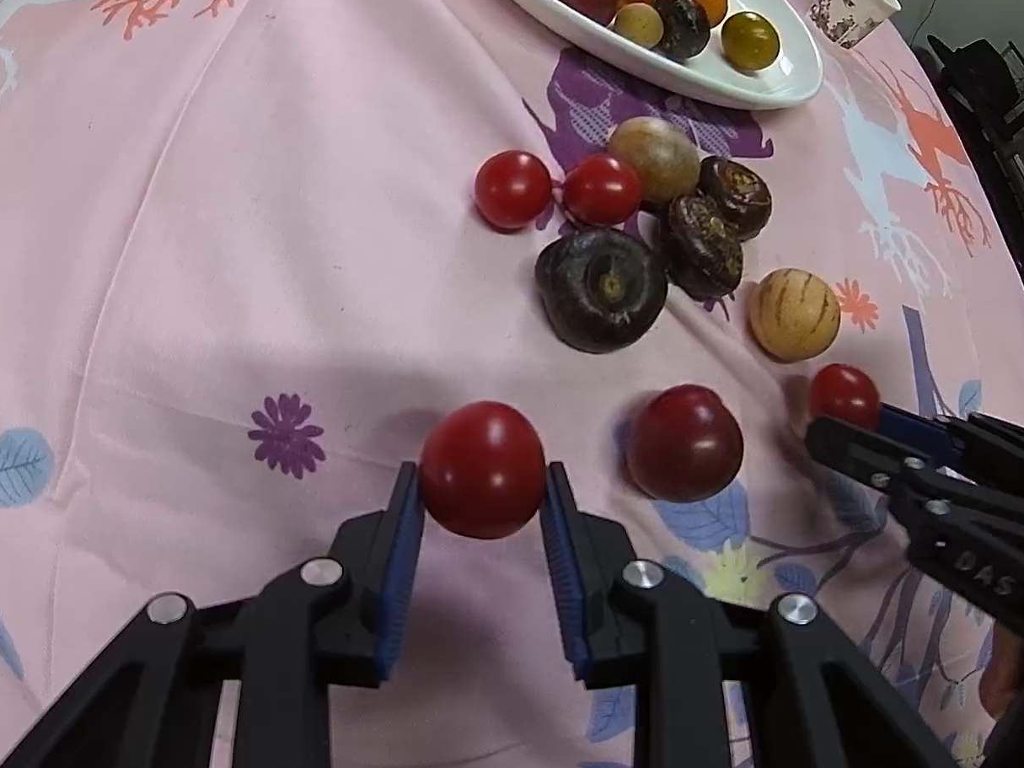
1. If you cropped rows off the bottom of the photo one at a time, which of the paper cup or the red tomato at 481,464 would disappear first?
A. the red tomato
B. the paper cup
A. the red tomato
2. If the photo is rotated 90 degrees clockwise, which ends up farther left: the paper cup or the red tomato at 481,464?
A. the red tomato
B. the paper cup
A. the red tomato
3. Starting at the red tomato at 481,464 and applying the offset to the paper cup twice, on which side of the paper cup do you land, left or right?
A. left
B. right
B. right
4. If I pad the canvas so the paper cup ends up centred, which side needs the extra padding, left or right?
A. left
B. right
B. right
